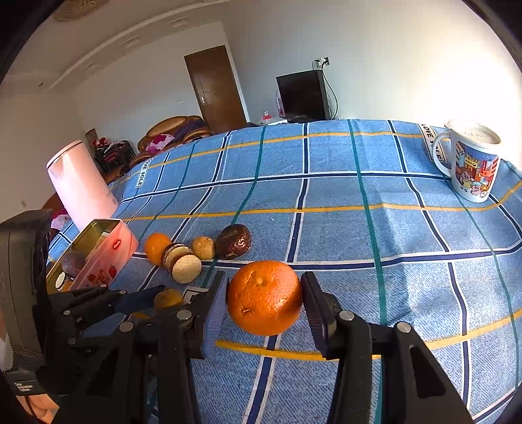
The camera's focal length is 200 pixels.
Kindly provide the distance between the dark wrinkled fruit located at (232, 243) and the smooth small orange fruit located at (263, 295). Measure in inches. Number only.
3.7
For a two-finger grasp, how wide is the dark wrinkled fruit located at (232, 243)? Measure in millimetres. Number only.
37
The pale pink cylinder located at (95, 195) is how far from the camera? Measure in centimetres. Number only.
34.4
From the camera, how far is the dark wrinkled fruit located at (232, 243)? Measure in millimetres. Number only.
184
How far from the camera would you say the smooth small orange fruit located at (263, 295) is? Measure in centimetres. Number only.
9.8
